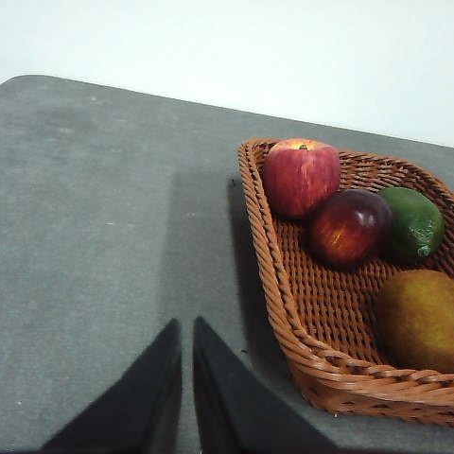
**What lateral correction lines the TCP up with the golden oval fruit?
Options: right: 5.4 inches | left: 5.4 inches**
right: 5.4 inches

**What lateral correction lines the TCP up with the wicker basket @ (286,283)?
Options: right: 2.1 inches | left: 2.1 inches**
right: 2.1 inches

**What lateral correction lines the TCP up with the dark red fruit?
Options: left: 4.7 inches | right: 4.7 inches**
right: 4.7 inches

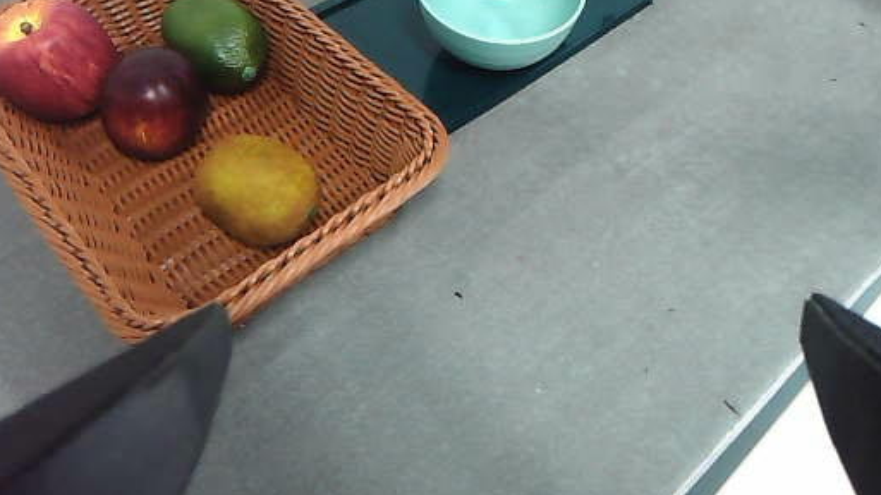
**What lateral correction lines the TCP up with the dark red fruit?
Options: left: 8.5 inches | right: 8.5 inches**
left: 8.5 inches

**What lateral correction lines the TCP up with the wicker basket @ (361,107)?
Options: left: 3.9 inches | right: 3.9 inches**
left: 3.9 inches

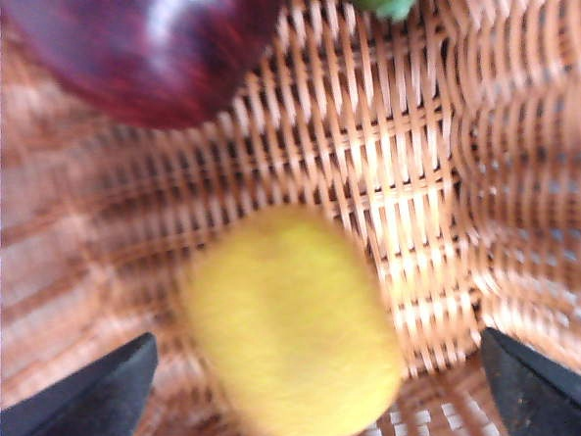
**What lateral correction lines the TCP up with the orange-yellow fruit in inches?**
left: 0.3 inches

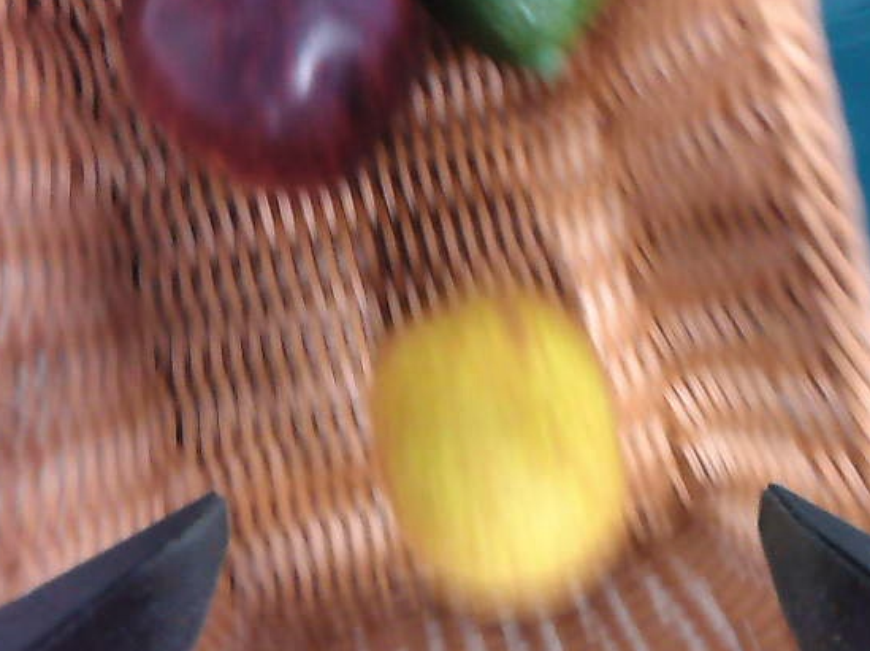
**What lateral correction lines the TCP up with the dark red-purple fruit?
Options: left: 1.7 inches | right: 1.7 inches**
left: 1.7 inches

